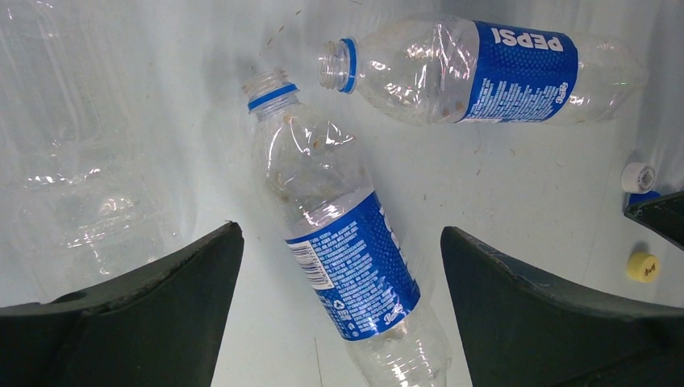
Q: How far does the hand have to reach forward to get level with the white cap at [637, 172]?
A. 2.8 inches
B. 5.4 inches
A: B. 5.4 inches
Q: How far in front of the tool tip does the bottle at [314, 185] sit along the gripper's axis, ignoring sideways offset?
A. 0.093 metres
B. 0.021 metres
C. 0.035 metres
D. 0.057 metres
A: D. 0.057 metres
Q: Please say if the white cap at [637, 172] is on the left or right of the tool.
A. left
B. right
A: B. right
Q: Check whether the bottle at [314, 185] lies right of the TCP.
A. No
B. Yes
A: A. No
